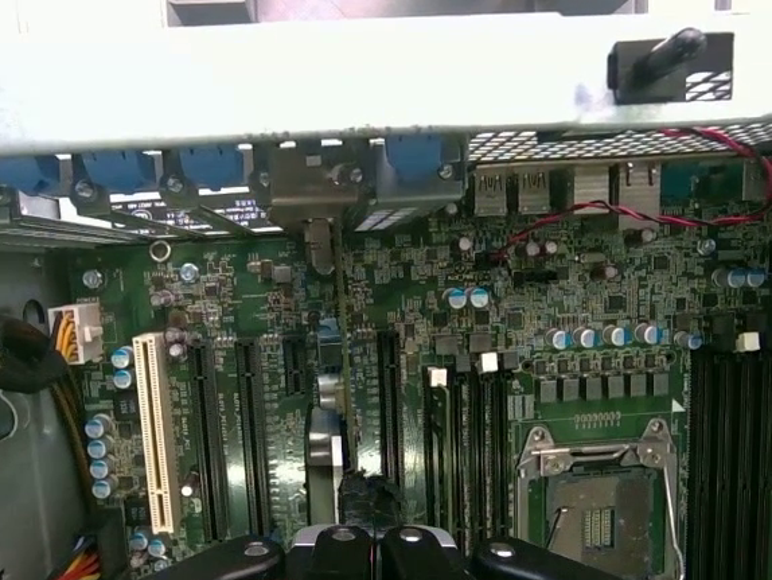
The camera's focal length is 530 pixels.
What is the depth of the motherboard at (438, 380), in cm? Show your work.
Actual size: about 30.0 cm
Endpoints: (104, 356), (762, 404)
Size in pixels = sqrt((762 - 104)^2 + (404 - 356)^2) = 660 px
Distance = focal length * actual size / size in pixels = 530 * 30.0 / 660 = 24.1 cm
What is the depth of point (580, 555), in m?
0.25
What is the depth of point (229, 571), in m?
0.09
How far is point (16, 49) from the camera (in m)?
0.08
